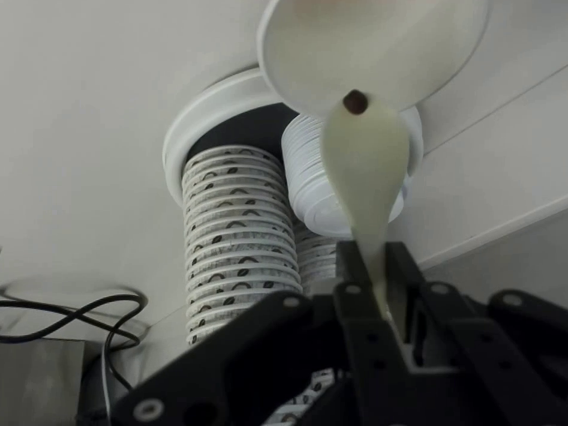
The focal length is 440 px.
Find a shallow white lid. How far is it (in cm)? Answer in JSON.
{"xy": [386, 44], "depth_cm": 20.2}
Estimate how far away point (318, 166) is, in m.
0.314
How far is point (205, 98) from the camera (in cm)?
32.5
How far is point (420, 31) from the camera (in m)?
0.194
